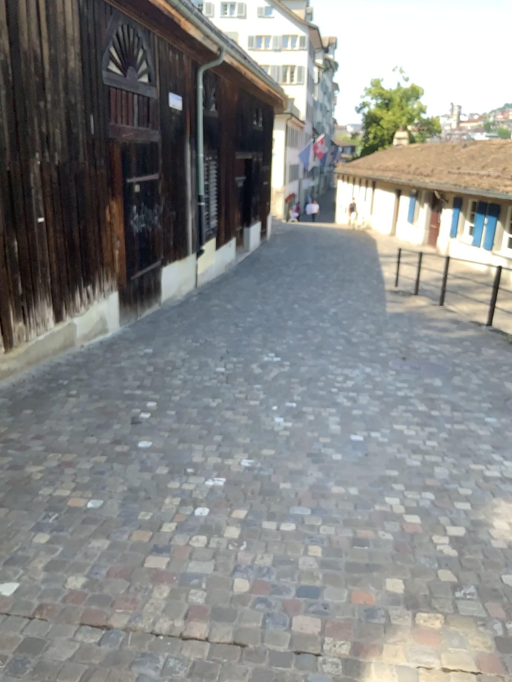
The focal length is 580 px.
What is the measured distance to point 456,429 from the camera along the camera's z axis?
4500mm

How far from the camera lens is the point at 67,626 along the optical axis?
7.17 feet

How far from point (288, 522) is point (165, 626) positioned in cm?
94

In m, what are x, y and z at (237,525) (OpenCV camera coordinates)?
(-0.10, 0.95, 2.93)

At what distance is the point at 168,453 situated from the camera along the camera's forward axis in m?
3.86

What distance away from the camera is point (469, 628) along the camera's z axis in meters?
2.20

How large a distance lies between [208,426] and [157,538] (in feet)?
5.34

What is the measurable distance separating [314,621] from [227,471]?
4.77 feet

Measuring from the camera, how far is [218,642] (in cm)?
210

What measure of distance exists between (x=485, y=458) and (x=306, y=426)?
130 cm

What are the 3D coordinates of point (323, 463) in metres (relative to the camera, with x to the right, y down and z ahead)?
(0.43, 0.81, 3.75)

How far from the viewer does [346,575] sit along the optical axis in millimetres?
2512

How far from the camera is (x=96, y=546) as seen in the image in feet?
8.92

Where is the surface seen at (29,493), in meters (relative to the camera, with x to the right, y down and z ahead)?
(-1.28, 0.87, 3.23)

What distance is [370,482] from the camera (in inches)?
137

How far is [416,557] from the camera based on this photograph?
8.79 feet
